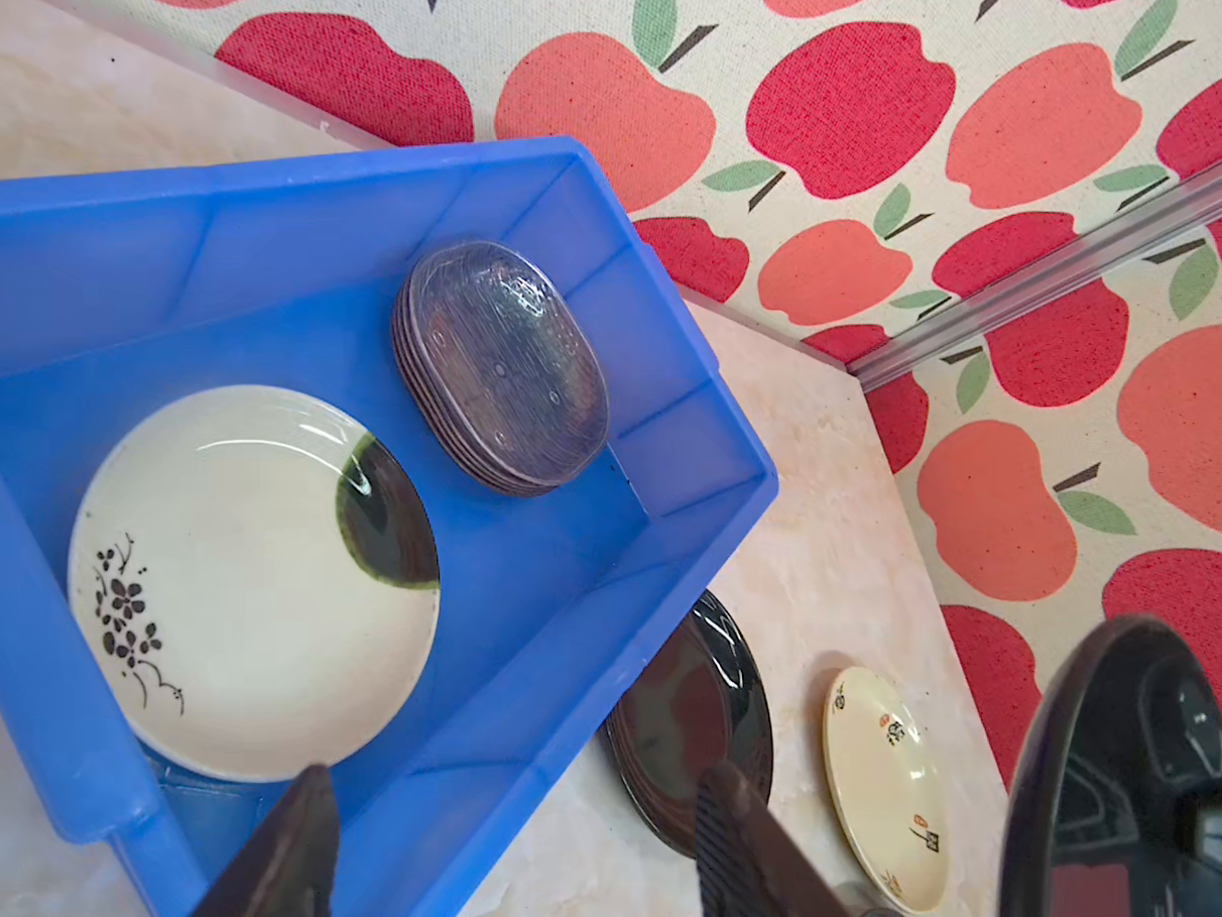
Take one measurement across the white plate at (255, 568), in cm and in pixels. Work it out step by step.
True size: about 15.0 cm
Edges: (163, 408), (352, 753)
Size in the image = sqrt((352 - 163)^2 + (753 - 408)^2) = 393 px
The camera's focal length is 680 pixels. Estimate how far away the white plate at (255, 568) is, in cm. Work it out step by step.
Distance = focal length * true size / size in the image = 680 * 15.0 / 393 = 26.0 cm
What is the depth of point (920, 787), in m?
0.536
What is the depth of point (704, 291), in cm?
71.5
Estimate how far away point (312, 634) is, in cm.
29.0
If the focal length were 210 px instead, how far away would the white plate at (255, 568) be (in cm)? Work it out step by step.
Distance = focal length * true size / size in the image = 210 * 15.0 / 393 = 8.0 cm
